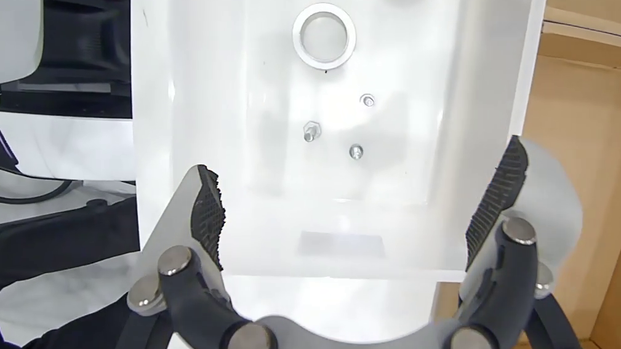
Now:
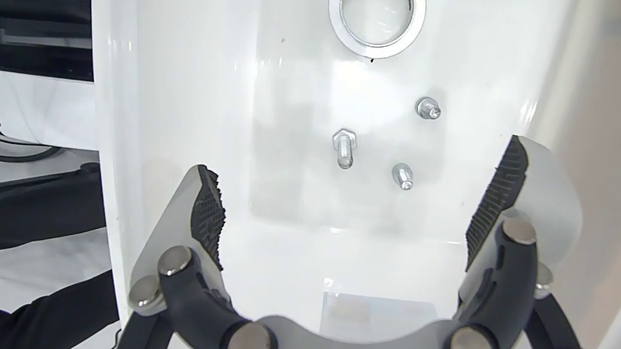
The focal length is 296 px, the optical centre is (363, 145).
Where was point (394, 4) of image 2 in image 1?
[337, 34]
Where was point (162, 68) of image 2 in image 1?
[181, 87]
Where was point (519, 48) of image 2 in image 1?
[427, 55]
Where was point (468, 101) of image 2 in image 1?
[396, 95]
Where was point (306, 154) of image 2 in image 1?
[285, 142]
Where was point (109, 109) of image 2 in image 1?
[144, 120]
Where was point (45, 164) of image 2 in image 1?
[52, 203]
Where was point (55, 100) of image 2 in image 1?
[71, 137]
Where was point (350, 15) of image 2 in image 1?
[308, 43]
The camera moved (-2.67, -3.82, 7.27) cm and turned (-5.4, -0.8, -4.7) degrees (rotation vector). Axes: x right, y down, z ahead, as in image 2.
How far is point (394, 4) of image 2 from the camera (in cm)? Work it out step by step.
Match in image 1: (337, 34)
Lens distortion: small
With the camera's turn undone = (337, 34) rotated by (5.4, 0.8, 4.7) degrees = (351, -1)
Disparity in x = 351 - 394 = -43 px
Pixels from centre = 351 - 363 = -12 px
Depth = (focal length × move right - pixels from centre × move ahead) / disparity = (296 × (-2.67) - (-12) × 7.27) / (-43) = (-790.32 - (-87.24)) / (-43) = -703.08 / (-43) = 16.4 cm
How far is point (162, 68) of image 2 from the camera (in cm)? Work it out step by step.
Match in image 1: (181, 87)
Lens distortion: small
With the camera's turn undone = (181, 87) rotated by (5.4, 0.8, 4.7) degrees = (189, 43)
Disparity in x = 189 - 162 = 27 px
Pixels from centre = 189 - 363 = -174 px
Depth = (focal length × move right - pixels from centre × move ahead) / disparity = (296 × (-2.67) - (-174) × 7.27) / 27 = (-790.32 - (-1264.98)) / 27 = 474.66 / 27 = 17.6 cm
